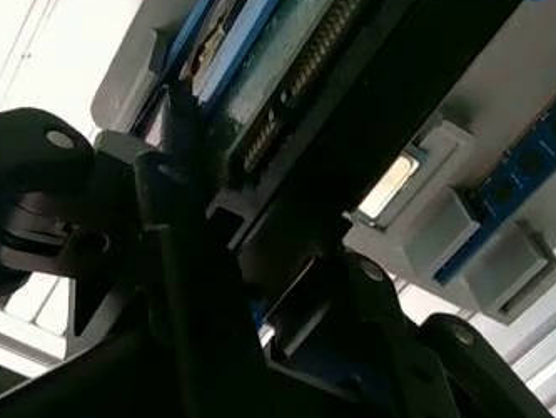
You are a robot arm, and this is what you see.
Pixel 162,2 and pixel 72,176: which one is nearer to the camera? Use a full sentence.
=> Comparing pixel 162,2 and pixel 72,176, the smaller distance from the camera belongs to pixel 72,176.
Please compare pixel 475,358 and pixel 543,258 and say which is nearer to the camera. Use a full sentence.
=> Of pixel 475,358 and pixel 543,258, the one in front from the camera's view is pixel 475,358.
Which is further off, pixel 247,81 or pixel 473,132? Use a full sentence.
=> Measured from the camera, the farther of pixel 247,81 and pixel 473,132 is pixel 473,132.
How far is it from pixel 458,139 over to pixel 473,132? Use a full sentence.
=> Going straight from pixel 458,139 to pixel 473,132 covers 1.4 cm.
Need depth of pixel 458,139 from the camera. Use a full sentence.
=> Pixel 458,139 lies at roughly 26.7 cm from the camera.
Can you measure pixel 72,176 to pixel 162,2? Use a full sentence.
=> The vector from pixel 72,176 to pixel 162,2 has a length of 15.9 cm.
